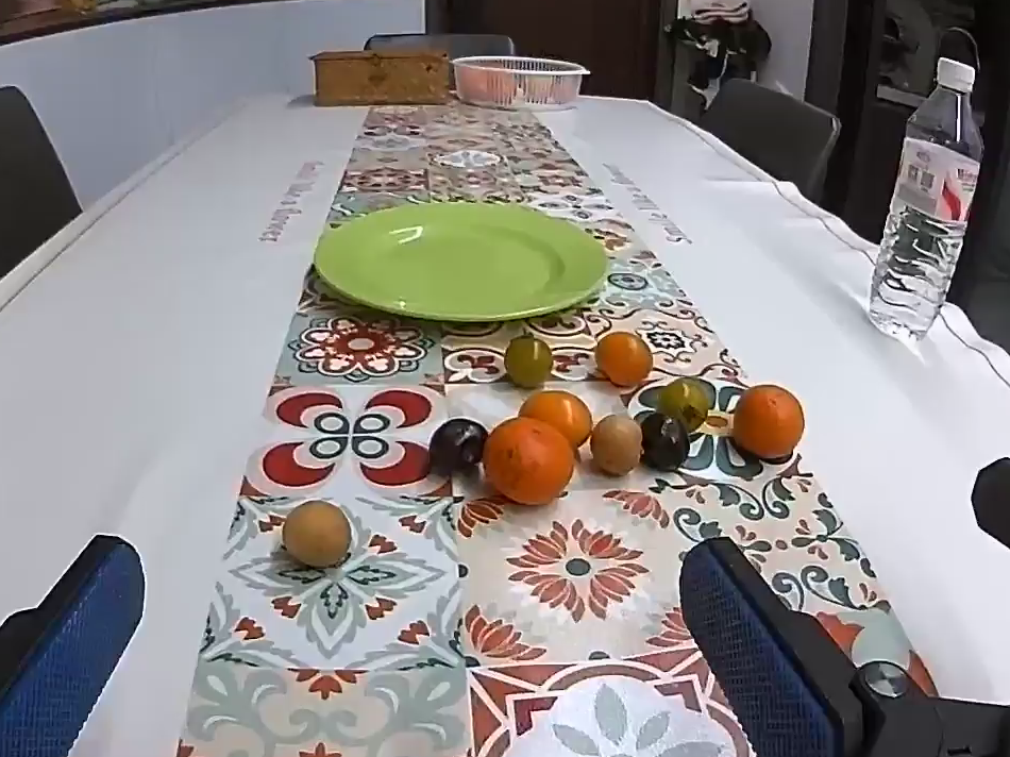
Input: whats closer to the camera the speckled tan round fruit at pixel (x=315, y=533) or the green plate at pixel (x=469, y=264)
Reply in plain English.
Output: The speckled tan round fruit sits closer.
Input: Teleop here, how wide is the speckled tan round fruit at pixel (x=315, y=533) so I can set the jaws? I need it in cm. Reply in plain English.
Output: 2.8 centimeters
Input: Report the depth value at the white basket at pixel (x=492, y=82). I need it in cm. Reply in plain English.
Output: 112.5 centimeters, roughly.
